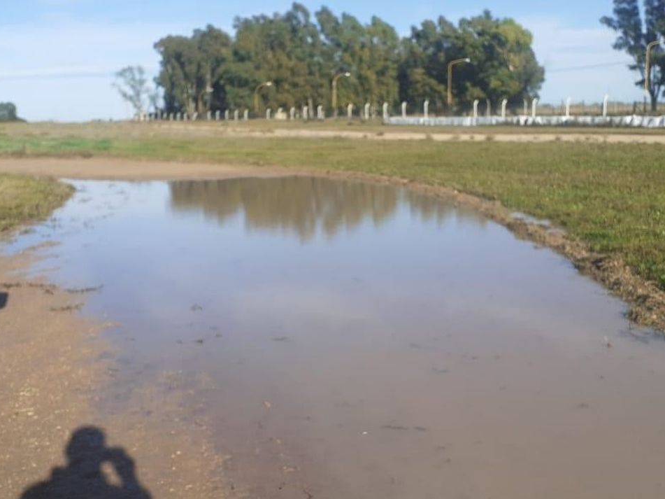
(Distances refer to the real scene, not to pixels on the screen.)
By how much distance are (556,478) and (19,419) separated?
10.9ft

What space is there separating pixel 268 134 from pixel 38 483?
59006 millimetres

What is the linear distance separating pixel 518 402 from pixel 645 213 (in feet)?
27.3

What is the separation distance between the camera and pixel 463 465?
491cm

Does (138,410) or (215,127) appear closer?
(138,410)

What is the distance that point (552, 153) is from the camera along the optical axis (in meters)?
27.9

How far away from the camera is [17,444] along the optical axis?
5.25 meters

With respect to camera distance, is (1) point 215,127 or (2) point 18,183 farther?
(1) point 215,127

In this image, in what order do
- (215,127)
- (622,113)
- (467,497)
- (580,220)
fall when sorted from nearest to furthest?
(467,497)
(580,220)
(622,113)
(215,127)

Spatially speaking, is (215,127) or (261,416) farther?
(215,127)

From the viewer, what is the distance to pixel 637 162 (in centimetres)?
2205

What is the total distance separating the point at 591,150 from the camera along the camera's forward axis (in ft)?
91.8

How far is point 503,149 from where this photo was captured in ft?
105

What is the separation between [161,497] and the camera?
4525mm

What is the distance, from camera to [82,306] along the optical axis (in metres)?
9.21

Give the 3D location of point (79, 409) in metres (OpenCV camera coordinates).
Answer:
(-1.65, 1.04, 5.86)

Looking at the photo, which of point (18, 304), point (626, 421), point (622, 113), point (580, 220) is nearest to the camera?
point (626, 421)

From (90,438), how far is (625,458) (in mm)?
3098

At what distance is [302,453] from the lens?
511 centimetres

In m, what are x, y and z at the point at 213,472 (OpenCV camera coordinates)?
(-0.64, 1.20, 4.85)

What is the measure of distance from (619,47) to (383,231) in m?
69.8

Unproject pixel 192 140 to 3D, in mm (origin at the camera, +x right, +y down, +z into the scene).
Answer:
(-8338, -6510, 53576)

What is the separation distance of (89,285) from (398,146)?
2973 cm
